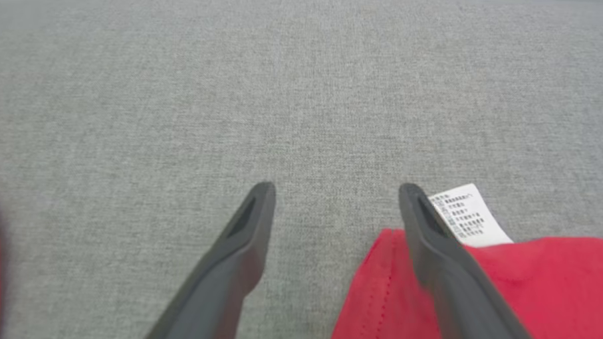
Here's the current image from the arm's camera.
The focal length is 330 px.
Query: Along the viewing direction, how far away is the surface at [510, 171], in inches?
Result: 5.4 inches
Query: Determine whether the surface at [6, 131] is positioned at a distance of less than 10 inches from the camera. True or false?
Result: true
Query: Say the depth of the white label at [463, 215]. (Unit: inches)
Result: 5.1 inches
